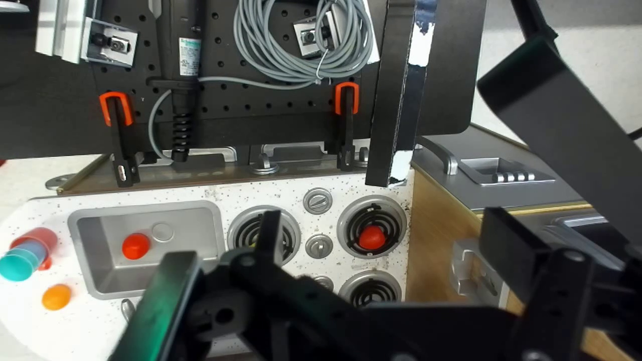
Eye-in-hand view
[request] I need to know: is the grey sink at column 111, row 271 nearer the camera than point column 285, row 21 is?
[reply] no
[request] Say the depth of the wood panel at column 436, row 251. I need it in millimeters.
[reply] It's roughly 605mm from the lens.
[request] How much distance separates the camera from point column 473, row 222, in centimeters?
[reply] Estimated at 49.0cm.
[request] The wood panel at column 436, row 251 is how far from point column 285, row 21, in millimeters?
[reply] 421mm
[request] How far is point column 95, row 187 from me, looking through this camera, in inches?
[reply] Roughly 24.8in.
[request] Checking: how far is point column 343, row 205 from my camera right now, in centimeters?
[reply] It's roughly 67.1cm from the lens.
